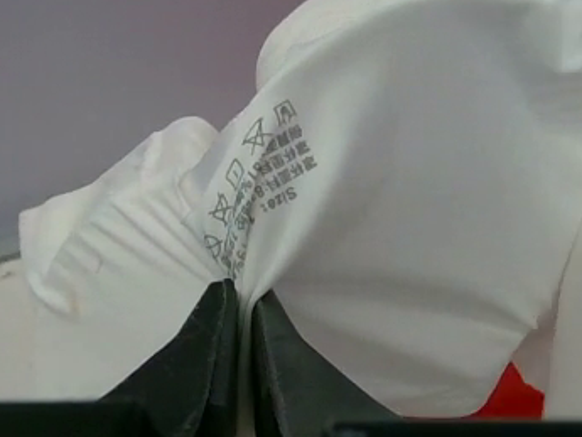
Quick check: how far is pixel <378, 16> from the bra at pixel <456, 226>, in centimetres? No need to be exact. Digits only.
6
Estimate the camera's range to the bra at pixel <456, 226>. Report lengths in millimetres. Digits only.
172
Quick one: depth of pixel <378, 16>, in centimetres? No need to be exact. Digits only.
15
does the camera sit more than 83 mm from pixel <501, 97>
Yes
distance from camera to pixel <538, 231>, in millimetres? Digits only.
187
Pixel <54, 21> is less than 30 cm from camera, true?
No
